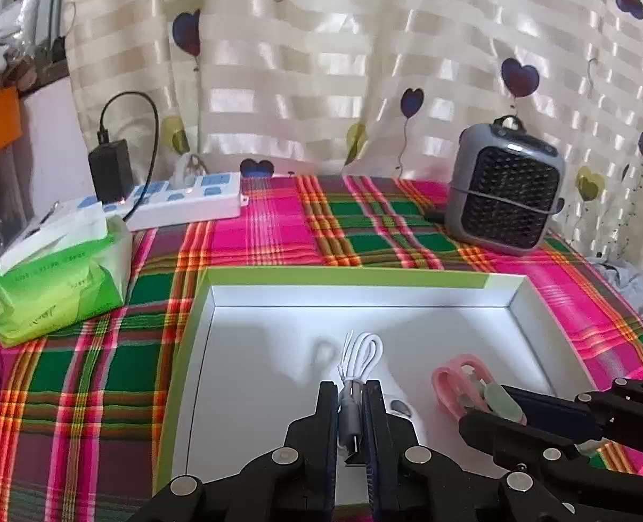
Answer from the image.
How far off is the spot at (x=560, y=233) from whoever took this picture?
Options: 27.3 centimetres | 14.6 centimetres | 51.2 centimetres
51.2 centimetres
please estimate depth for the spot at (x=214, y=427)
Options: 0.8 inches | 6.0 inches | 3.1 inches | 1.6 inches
6.0 inches
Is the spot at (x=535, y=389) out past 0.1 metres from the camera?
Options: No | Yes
Yes
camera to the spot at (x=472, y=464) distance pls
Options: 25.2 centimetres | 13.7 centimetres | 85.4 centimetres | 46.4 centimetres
13.7 centimetres
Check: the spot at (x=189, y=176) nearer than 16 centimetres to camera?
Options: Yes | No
No
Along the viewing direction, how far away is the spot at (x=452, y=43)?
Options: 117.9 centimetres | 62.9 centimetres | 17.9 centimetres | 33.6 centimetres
33.6 centimetres
